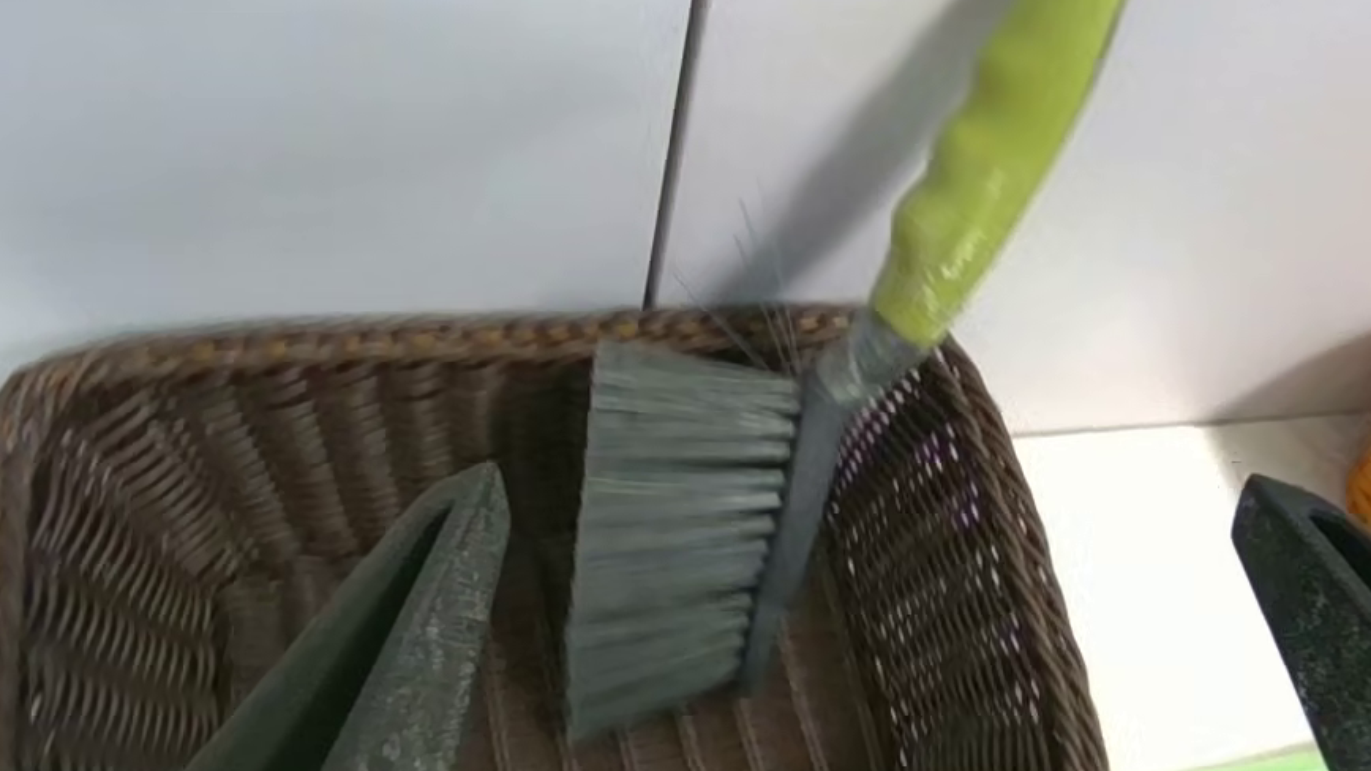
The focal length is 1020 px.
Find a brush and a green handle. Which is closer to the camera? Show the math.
Brush: pixel (716, 436), depth ≈ 28.1 cm
Green handle: pixel (961, 207), depth ≈ 22.2 cm
Comparison: 22.2 < 28.1
Closer to the camera: green handle
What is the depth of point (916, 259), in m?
0.23
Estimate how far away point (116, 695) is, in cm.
29.0
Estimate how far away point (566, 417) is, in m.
0.35
